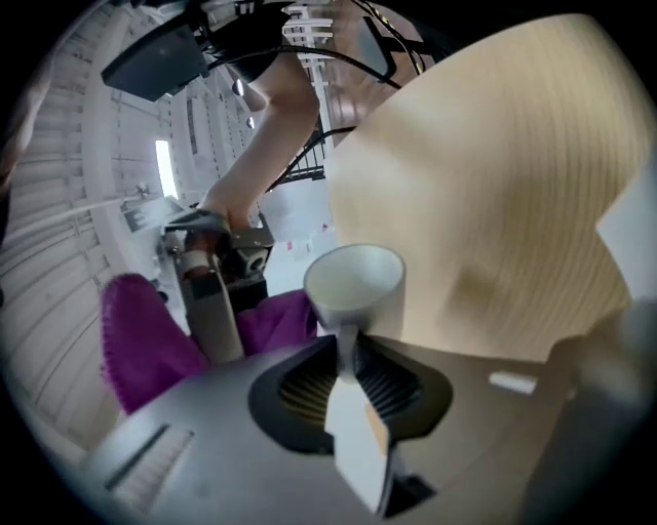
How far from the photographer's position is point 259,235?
0.489 feet

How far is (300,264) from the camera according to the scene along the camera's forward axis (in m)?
1.675

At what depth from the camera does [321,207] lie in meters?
3.754

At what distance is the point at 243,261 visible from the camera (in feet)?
0.411

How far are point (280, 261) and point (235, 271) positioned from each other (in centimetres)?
158.4

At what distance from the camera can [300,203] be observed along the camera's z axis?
419.6 centimetres

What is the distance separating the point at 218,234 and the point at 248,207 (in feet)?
0.265

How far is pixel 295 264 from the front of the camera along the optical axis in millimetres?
1665

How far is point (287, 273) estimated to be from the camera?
1.343 metres

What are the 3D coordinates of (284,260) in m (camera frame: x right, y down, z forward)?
(-0.552, 0.003, 1.637)

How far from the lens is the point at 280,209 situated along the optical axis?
166.83 inches

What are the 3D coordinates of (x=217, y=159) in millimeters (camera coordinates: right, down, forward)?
(-2937, -2524, 2859)

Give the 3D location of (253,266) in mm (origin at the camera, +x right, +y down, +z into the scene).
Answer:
(-79, 5, 138)

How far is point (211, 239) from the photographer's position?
11.1 centimetres
